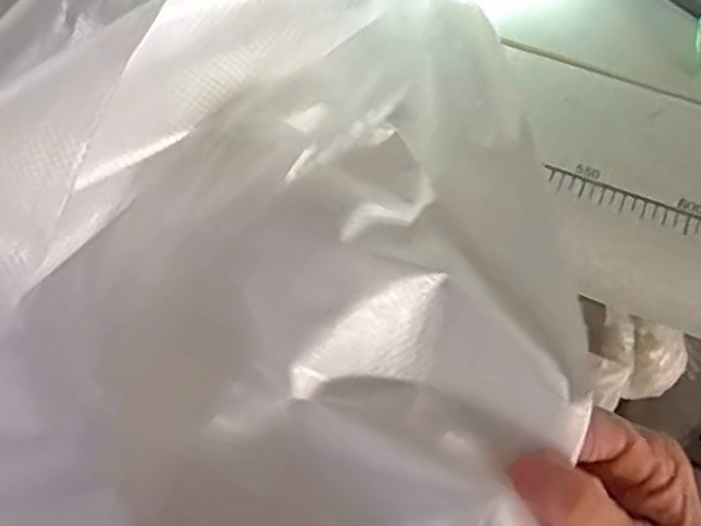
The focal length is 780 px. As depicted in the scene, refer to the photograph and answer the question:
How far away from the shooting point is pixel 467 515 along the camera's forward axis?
271mm

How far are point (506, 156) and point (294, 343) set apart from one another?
0.396 feet

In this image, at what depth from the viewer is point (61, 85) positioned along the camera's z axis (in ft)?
0.949

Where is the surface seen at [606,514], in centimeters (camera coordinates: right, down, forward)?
(8.7, 8.5, 26.6)

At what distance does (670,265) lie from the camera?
352 millimetres

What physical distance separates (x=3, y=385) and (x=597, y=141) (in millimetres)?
343

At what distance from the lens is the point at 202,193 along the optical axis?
12.02 inches

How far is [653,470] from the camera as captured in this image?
28.0 centimetres

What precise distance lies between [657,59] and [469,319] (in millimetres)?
184

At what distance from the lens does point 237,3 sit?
330 millimetres

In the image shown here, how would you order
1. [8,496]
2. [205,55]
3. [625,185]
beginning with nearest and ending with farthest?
[205,55] → [625,185] → [8,496]

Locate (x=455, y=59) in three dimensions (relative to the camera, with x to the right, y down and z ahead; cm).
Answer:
(4.9, -9.6, 36.2)

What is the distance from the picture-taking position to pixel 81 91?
28.9cm

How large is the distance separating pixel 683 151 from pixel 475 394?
168 mm

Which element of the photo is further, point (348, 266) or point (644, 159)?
point (644, 159)

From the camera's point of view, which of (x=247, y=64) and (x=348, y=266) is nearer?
(x=348, y=266)

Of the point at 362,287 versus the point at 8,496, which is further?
the point at 8,496

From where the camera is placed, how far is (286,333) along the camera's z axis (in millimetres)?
292

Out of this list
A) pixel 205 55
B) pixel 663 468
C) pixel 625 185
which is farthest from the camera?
pixel 625 185

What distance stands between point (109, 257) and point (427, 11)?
18.5cm

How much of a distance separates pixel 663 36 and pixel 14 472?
43.1cm

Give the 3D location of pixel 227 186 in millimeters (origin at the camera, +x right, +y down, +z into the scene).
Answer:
(-48, -30, 302)

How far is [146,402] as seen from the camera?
343 mm
